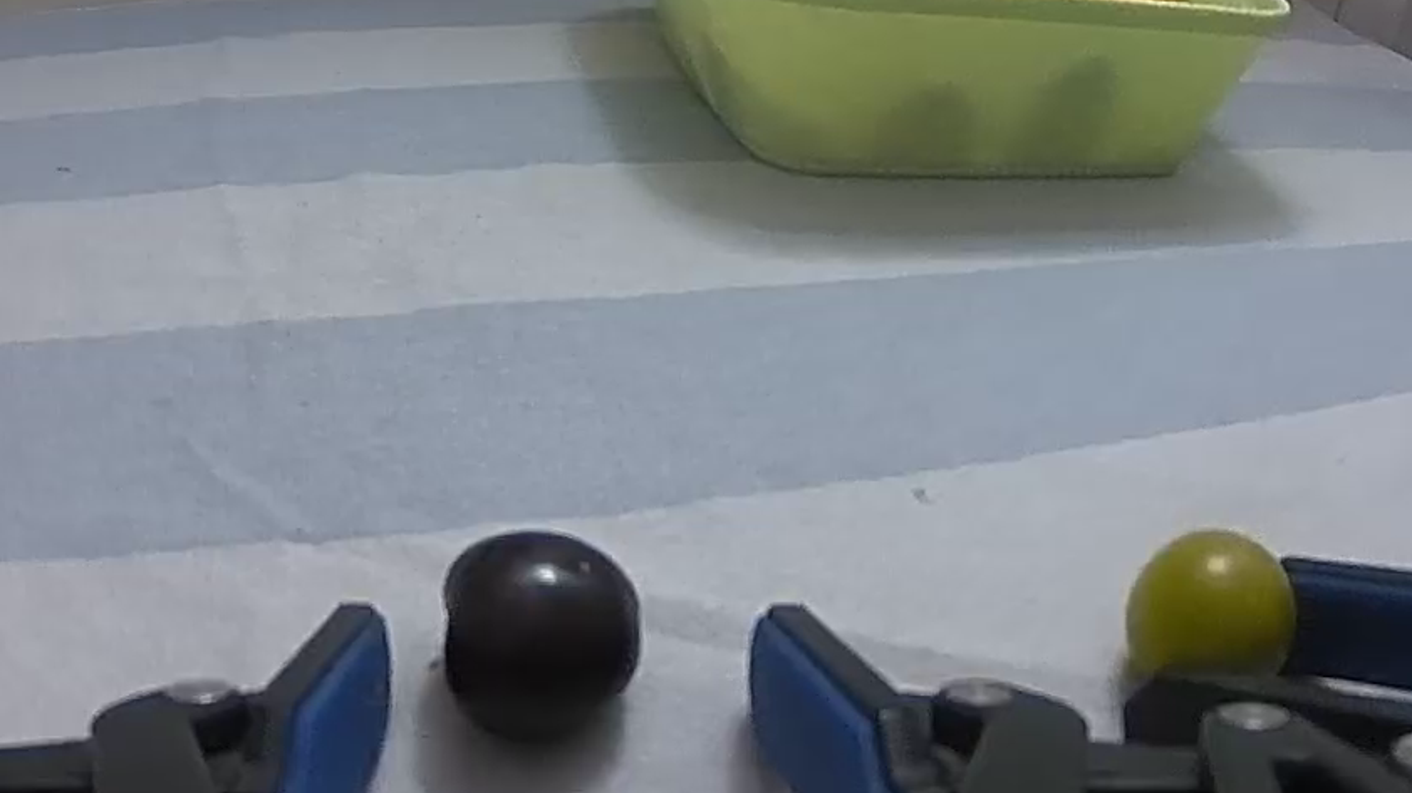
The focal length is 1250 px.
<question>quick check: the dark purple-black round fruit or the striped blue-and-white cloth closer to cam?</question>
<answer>The dark purple-black round fruit.</answer>
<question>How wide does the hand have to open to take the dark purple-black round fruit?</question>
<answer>2.4cm.</answer>
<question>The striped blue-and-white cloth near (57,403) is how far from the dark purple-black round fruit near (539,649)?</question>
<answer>11.0cm.</answer>
